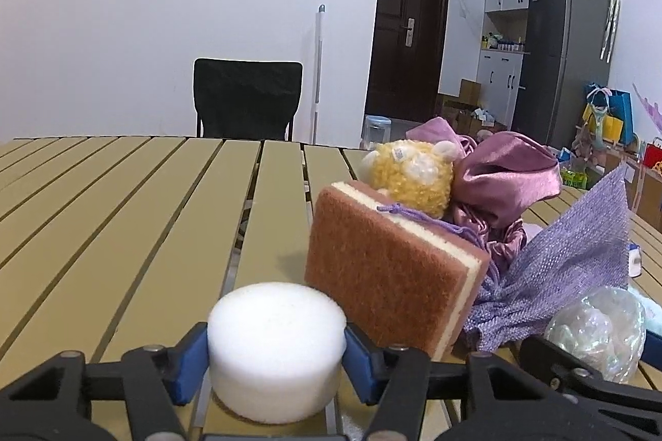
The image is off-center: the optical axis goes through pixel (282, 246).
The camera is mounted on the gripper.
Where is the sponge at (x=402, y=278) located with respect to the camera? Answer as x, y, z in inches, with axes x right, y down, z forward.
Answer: (2.3, 0.8, 6.9)
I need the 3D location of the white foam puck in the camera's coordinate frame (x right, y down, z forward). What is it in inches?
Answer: (0.0, 1.3, 5.2)
